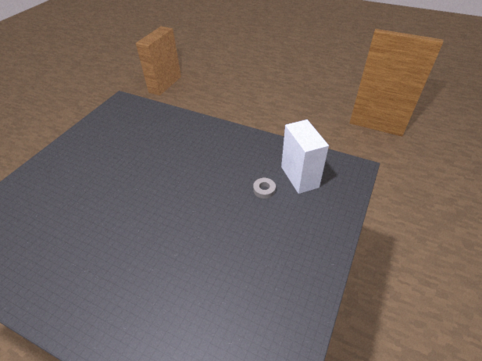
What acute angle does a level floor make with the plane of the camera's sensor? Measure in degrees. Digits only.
43

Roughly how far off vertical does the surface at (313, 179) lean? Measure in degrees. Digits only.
0

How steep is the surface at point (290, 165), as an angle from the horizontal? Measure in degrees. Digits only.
90

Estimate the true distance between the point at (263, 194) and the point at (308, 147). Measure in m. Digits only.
0.190

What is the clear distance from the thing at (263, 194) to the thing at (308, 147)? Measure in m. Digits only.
0.056

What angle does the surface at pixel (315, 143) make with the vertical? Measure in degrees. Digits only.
90

